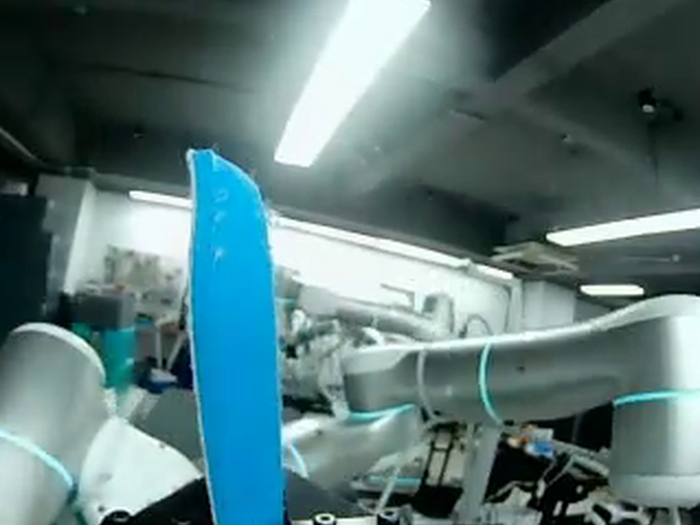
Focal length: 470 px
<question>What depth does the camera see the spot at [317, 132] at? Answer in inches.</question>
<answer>I'd say 114.7 in.</answer>
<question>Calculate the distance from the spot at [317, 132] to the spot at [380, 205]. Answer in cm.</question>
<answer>approx 182.4 cm</answer>
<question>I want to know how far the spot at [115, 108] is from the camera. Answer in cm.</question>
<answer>363.9 cm.</answer>
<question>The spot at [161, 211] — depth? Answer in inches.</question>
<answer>About 176.0 in from the camera.</answer>
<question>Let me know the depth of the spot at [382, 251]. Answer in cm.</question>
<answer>493.5 cm or so.</answer>
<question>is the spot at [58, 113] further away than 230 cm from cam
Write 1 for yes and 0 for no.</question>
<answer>1</answer>
